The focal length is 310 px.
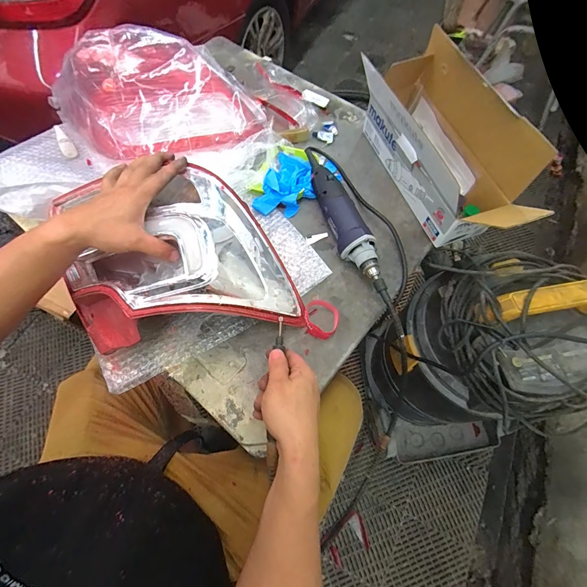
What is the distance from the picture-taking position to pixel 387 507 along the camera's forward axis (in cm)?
91.1

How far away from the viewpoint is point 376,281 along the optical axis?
1.610 feet

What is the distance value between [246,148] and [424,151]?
12.89 inches

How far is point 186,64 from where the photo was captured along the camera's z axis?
0.599m

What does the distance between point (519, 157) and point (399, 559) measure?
1.033 metres

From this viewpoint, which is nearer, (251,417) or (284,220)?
(251,417)

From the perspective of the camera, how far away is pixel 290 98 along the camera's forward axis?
0.735 m

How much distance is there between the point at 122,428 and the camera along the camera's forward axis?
0.527m

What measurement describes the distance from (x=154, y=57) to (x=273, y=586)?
81.3 centimetres

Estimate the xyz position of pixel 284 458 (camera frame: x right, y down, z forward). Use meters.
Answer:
(-0.010, 0.180, 0.336)

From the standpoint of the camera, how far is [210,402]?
444 millimetres

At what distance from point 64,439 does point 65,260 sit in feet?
1.046

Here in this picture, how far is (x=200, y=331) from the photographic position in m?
0.482

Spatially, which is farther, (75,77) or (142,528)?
(75,77)

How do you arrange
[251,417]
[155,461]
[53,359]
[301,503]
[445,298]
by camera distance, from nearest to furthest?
1. [301,503]
2. [251,417]
3. [155,461]
4. [445,298]
5. [53,359]

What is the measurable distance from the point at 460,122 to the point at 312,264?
362 mm

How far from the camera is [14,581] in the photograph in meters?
0.217

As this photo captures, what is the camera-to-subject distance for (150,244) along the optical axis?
1.302 feet

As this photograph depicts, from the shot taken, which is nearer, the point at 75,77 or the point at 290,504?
the point at 290,504

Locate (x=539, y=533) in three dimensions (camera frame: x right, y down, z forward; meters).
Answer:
(0.728, 0.711, 0.914)

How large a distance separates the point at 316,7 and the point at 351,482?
2684mm

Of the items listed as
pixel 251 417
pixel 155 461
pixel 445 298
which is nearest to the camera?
pixel 251 417

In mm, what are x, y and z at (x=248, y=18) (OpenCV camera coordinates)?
(-169, -1025, 1150)
